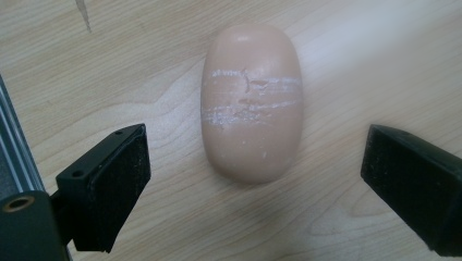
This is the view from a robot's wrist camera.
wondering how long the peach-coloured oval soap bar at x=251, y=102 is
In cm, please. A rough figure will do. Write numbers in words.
nine centimetres
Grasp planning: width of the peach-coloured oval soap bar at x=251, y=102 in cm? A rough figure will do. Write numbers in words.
six centimetres
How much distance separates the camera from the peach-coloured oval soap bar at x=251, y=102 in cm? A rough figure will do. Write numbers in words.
thirteen centimetres
